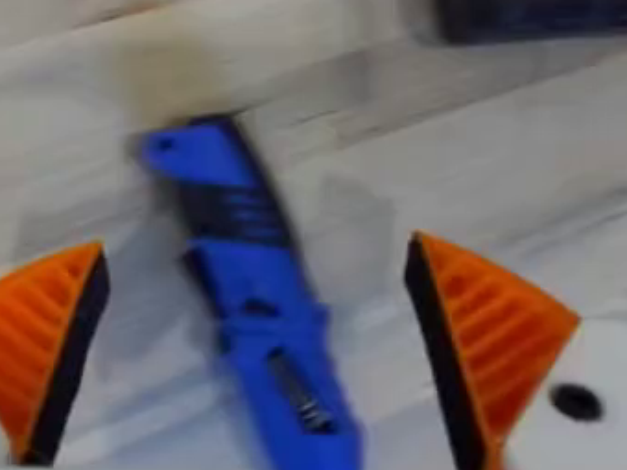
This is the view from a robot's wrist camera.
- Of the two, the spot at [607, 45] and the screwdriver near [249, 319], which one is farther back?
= spot at [607, 45]
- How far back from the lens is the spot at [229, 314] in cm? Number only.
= 30.2
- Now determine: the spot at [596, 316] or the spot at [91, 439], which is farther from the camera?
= spot at [596, 316]
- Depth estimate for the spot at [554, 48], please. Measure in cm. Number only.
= 40.3
